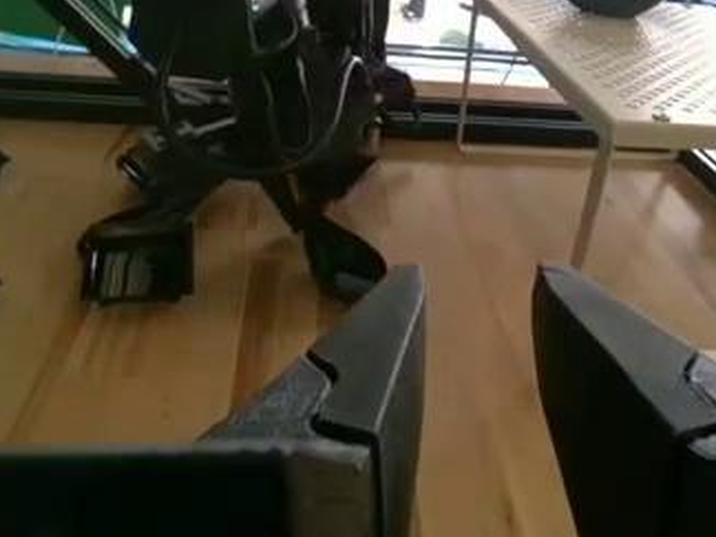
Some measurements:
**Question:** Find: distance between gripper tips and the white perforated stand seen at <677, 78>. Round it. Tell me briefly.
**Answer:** It's 36 centimetres.

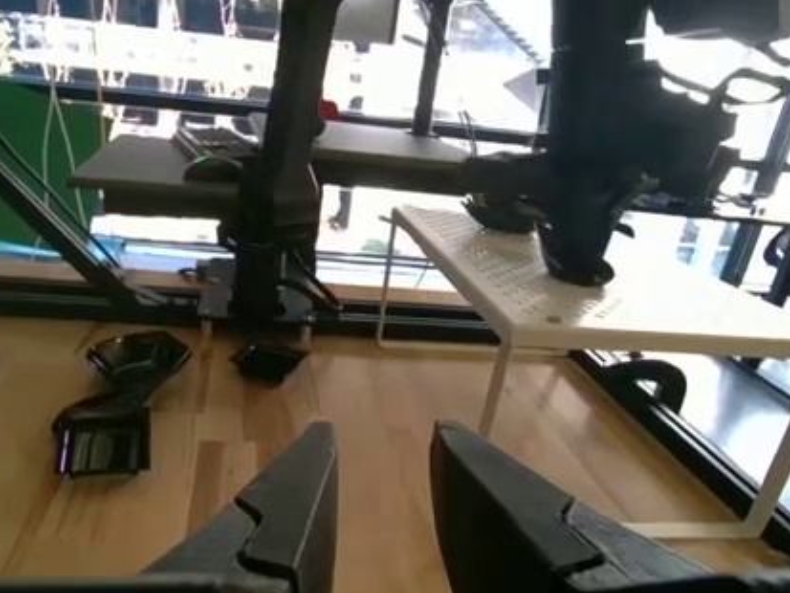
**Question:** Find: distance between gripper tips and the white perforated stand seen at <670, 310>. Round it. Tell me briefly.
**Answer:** It's 36 centimetres.

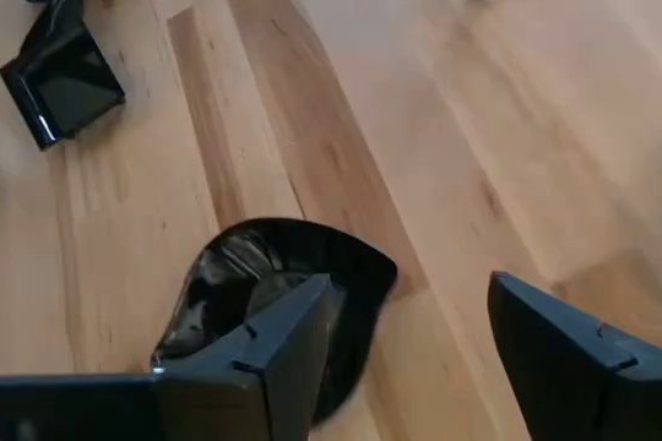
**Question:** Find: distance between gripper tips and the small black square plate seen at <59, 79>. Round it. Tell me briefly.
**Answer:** It's 27 centimetres.

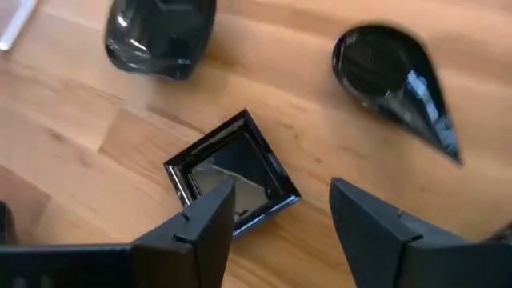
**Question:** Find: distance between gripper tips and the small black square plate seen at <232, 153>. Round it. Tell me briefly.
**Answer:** It's 6 centimetres.

